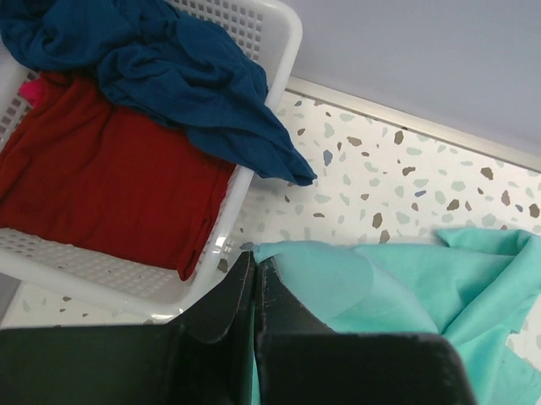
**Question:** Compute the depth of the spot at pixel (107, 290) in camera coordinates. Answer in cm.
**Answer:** approximately 28.9 centimeters

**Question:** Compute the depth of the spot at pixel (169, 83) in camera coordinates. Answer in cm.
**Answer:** approximately 32.2 centimeters

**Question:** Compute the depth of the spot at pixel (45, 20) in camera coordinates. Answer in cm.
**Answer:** approximately 29.7 centimeters

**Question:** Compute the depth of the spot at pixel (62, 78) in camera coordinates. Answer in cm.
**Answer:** approximately 32.9 centimeters

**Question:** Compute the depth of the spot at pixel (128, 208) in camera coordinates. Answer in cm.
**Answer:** approximately 35.9 centimeters

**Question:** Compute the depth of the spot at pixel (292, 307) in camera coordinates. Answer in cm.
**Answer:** approximately 8.6 centimeters

